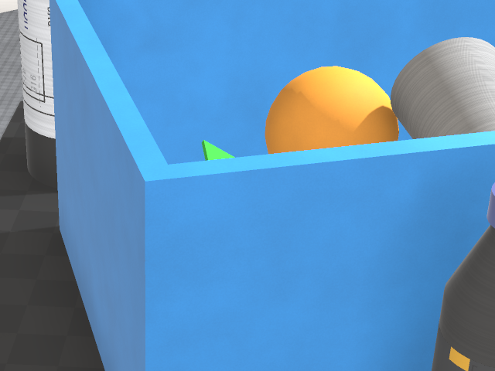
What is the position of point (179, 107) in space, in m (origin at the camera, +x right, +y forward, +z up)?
(-0.045, 0.699, 0.051)

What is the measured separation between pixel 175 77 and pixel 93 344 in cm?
18.1

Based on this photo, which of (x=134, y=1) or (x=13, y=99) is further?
(x=13, y=99)

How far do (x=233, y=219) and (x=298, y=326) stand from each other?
6.9 centimetres

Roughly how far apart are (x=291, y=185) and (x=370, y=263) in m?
0.061

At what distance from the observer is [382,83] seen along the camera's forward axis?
73.9 centimetres

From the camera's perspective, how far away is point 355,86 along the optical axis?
0.611 m

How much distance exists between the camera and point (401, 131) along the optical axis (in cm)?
76.2

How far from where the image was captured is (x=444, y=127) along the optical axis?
57.1cm

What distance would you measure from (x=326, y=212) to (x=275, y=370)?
84 mm

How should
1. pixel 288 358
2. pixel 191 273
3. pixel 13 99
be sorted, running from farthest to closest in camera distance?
1. pixel 13 99
2. pixel 288 358
3. pixel 191 273

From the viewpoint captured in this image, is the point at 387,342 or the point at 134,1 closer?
the point at 387,342

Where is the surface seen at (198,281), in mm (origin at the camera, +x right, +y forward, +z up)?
(-21, 462, -41)

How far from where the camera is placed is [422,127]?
1.924 feet

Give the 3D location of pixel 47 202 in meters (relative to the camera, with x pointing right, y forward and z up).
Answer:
(-0.142, 0.759, -0.012)

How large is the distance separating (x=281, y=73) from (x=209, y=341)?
0.904 feet

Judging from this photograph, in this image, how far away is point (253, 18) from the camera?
68.6cm

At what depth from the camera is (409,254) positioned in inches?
19.34

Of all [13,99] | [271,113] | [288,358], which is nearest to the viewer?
[288,358]

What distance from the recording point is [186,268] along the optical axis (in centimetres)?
45.7

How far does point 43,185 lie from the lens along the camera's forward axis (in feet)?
2.565

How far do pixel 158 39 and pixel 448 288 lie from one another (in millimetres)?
290
